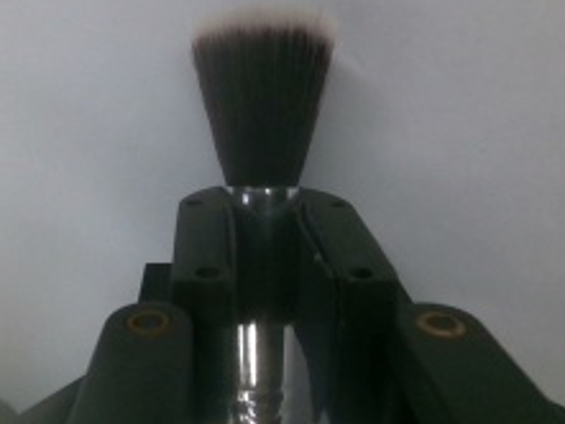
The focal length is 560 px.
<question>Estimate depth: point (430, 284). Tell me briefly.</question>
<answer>The depth is 11.7 centimetres.</answer>
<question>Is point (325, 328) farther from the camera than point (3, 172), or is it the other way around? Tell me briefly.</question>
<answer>Point (3, 172) is farther.</answer>
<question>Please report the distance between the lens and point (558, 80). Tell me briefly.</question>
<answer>Point (558, 80) sits about 11.4 centimetres away.</answer>
